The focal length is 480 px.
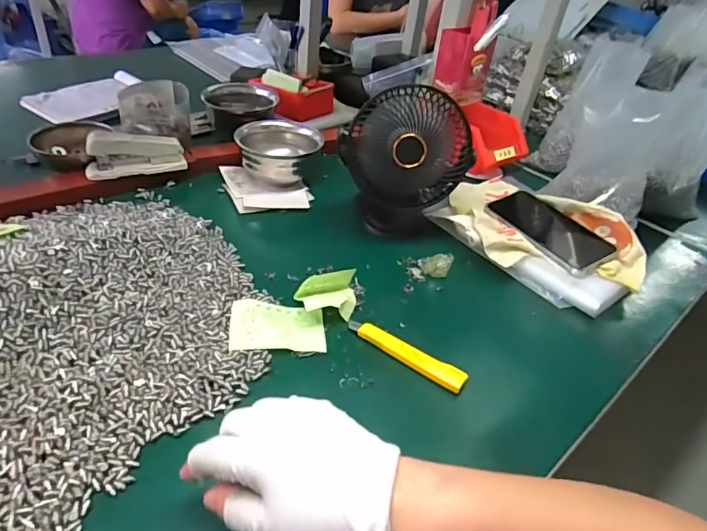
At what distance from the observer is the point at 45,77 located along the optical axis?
1007 millimetres

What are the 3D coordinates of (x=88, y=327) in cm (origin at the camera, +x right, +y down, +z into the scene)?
(-24.6, 5.7, 44.6)

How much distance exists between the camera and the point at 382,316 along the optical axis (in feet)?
1.69

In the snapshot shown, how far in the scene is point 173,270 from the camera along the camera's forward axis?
531 mm

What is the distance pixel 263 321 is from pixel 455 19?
0.51m

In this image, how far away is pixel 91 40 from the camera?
223.7 centimetres

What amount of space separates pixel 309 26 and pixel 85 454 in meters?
0.82

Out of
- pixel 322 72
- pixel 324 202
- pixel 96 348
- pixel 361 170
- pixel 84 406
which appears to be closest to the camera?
pixel 84 406

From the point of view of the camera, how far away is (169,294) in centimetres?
50.3

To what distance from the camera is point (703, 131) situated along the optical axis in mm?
660

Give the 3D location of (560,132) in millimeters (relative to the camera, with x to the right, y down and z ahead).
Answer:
(349, -223, 809)

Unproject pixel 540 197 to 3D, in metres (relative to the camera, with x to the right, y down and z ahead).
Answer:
(0.268, -0.097, 0.690)

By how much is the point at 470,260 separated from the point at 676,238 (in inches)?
13.08

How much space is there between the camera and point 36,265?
462 mm

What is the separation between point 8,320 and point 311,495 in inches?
13.05

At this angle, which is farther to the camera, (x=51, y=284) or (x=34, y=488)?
(x=51, y=284)

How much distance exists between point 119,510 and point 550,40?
3.128ft

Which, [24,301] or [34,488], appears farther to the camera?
[24,301]

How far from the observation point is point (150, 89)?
2.400ft

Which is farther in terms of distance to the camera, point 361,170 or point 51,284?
point 361,170

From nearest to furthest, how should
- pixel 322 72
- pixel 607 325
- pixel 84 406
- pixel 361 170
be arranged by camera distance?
1. pixel 84 406
2. pixel 607 325
3. pixel 361 170
4. pixel 322 72

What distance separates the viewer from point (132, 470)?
1.167ft

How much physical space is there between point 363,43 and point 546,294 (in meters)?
0.82
